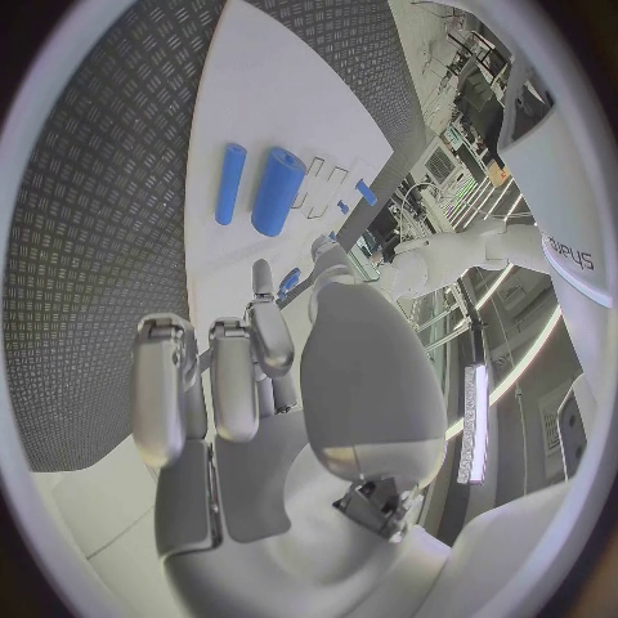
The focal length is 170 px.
Please report the distance between the lens and the thick blue cylinder @ x=278, y=189. Round it. Answer in a sentence. -> The thick blue cylinder @ x=278, y=189 sits about 5 inches away.
How far back from the lens is the point at x=397, y=276? Round it. Answer in a sentence. -> It's 15 inches away.
Figure out the depth difference between the point at x=395, y=240 and the closer point at x=254, y=189
Round it. Tell me briefly. -> by 58 inches
Report the depth value at the point at x=271, y=166. Round it. Tell me briefly. -> Somewhere near 5 inches.
How far from the point at x=395, y=240 is the thick blue cylinder @ x=278, y=189? Round it. Tell me briefly. -> Just about 73 inches.
I want to know how far the point at x=309, y=131 is from the camera. Round it. Tell me briefly. -> Maybe 5 inches.
The point at x=309, y=131 is how far from the point at x=357, y=148? Round it. Tell me briefly. -> Approximately 4 inches.
